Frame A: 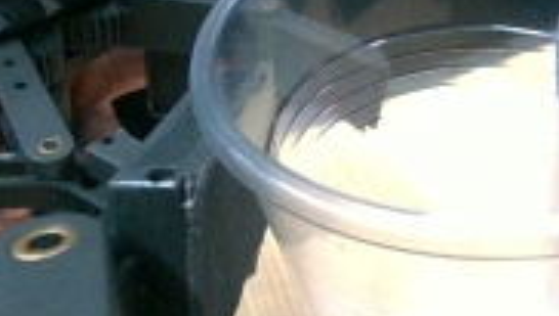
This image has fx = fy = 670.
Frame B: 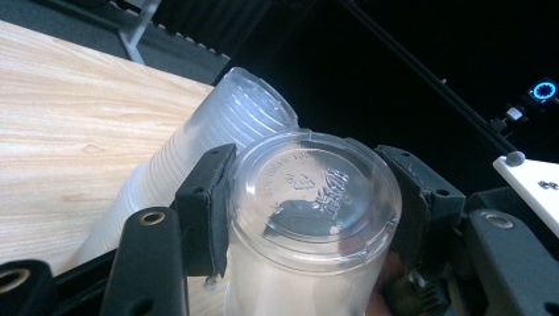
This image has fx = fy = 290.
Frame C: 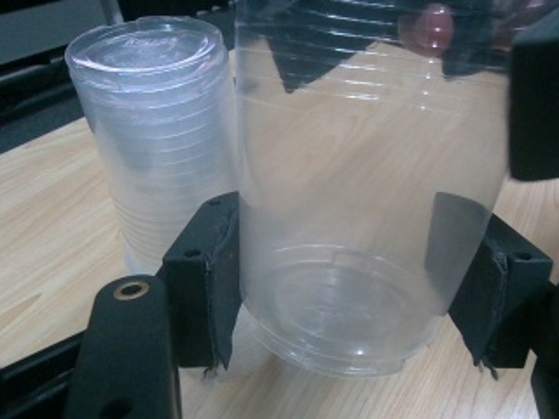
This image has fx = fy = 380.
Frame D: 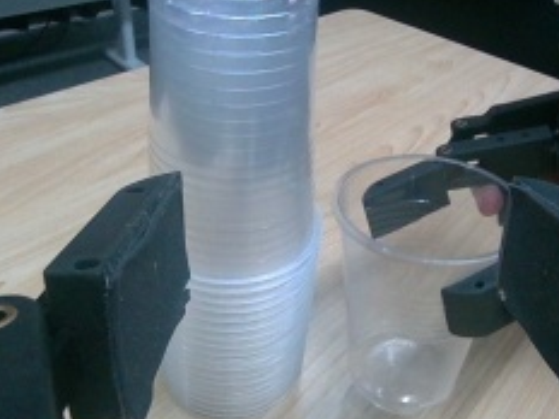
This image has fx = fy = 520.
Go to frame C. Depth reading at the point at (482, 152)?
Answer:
About 2.5in.
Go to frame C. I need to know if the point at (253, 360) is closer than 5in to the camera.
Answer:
no
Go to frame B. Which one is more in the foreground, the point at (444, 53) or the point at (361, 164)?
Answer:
The point at (361, 164) is closer.
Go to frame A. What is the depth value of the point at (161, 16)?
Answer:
Depth: 8.1in.
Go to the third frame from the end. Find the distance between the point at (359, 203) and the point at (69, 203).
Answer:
Best guess: 9.8in.
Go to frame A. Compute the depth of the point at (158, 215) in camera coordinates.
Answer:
Its depth is about 2.7in.
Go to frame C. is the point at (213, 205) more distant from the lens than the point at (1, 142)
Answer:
no
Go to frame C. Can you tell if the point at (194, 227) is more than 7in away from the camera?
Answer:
no
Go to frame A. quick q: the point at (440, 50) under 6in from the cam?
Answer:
yes
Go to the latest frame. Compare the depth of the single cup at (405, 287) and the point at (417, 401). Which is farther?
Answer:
The point at (417, 401), it's more distant.
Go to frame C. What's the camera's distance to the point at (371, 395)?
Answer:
8.6in, roughly.
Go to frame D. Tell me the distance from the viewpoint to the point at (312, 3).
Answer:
Somewhere near 6.1in.
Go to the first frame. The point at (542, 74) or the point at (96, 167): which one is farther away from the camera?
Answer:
The more distant is the point at (96, 167).
